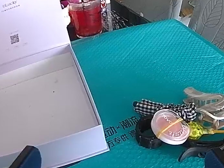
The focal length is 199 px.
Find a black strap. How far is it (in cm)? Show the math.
Location: (146, 136)
Opposite edges: (140, 118), (152, 148)
Size in pixels = sqrt((152 - 140)**2 + (148 - 118)**2) = 32 px
Actual size ~ 4.5 cm
Depth = focal length * actual size / size in pixels = 199 * 4.5 / 32 = 28.0 cm
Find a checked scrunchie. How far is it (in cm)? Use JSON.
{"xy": [154, 105], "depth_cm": 29.4}
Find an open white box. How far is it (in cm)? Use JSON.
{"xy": [30, 110], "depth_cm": 33.0}
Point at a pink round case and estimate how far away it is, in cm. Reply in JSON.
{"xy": [170, 128], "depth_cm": 24.7}
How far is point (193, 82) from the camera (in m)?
0.362
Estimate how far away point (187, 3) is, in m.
1.992
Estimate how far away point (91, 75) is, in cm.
39.3
